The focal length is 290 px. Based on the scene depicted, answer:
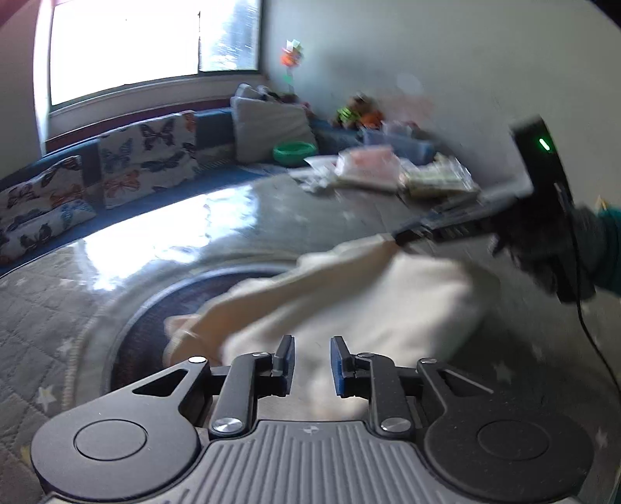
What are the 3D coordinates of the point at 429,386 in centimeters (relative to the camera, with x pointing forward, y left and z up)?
(7.9, -3.6, -3.5)

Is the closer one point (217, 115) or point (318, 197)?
point (318, 197)

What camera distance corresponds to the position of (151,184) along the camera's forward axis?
136.5 centimetres

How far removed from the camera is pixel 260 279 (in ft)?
0.983

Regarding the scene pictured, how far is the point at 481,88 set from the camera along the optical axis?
1.201m

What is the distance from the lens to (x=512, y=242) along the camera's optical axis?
0.642ft

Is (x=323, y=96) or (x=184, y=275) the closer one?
(x=184, y=275)

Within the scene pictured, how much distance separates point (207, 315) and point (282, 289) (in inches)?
2.67

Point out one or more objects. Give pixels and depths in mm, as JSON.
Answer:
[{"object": "small round emblem", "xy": [309, 430], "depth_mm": 59}]

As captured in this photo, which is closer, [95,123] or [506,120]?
[506,120]

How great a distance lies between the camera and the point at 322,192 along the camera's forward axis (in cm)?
49.9

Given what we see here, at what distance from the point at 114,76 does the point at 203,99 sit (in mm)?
874

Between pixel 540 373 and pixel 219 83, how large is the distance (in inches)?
112.19

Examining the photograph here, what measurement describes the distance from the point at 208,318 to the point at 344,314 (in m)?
0.109

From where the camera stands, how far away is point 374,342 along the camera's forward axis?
20.2cm

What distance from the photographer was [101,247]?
33.1 centimetres

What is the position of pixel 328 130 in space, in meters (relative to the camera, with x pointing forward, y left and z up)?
(1.884, -0.116, 1.010)

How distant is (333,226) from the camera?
0.396m
